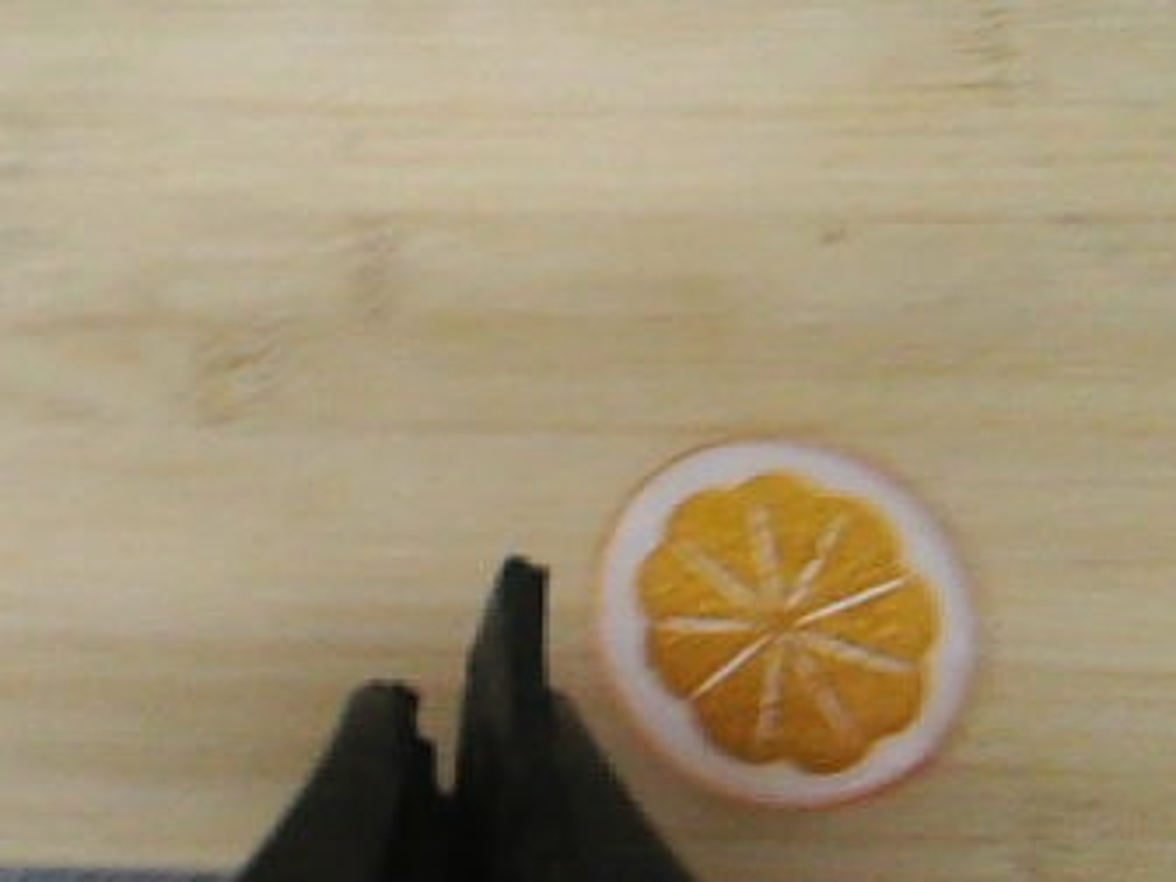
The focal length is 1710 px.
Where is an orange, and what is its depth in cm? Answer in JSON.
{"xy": [782, 593], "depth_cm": 27.1}
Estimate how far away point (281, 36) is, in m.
0.30
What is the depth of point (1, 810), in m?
0.28
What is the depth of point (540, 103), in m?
0.29
